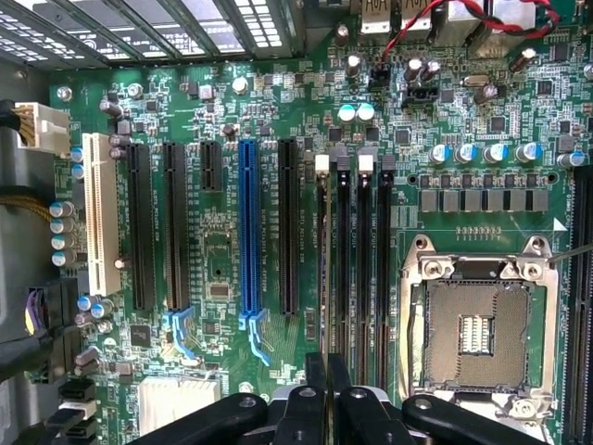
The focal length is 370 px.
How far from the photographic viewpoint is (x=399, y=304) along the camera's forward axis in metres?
0.190

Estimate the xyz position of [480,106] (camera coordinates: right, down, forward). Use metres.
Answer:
(0.092, -0.060, 0.180)

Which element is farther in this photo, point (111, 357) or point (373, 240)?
point (111, 357)

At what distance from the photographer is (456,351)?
0.188 metres

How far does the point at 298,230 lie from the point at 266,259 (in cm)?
2.4

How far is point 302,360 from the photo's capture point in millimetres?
199

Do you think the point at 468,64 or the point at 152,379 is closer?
the point at 468,64

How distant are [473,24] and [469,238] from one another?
0.098 meters

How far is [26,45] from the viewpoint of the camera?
0.563 ft

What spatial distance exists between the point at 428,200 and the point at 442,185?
0.011m

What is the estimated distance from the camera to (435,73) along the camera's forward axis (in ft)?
0.573

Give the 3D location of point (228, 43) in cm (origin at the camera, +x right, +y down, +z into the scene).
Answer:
(-3.2, -8.8, 17.4)

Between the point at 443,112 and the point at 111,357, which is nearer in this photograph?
the point at 443,112

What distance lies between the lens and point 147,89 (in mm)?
198

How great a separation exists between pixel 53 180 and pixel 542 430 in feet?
0.956

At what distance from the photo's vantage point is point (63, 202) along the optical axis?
203 millimetres

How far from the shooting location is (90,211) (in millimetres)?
191

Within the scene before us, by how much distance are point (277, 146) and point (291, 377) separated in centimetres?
12.6

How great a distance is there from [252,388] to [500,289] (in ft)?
0.468

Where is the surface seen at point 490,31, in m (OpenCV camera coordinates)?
(0.082, -0.082, 0.151)

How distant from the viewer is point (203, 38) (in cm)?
16.9
